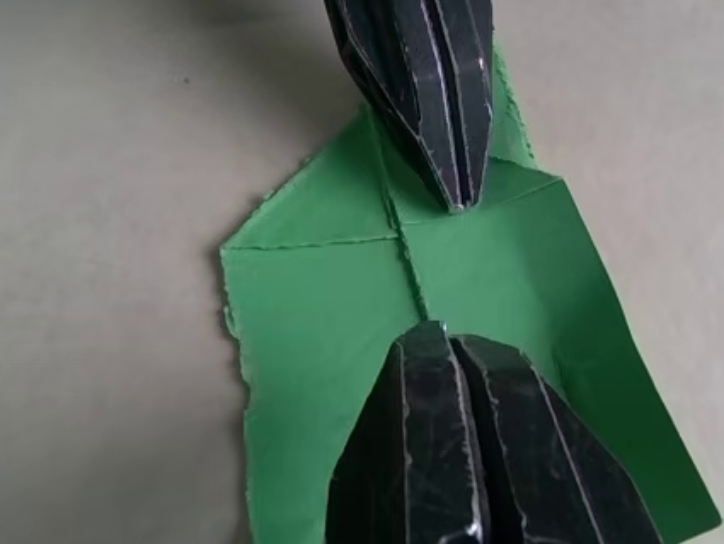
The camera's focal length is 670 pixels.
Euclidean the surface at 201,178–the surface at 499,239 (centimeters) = 6.2
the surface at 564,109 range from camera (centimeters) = 15.3
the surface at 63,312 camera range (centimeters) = 12.2
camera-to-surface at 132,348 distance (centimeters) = 12.0
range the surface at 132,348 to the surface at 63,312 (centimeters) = 1.4
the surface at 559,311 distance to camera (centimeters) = 13.1
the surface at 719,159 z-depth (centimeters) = 15.0
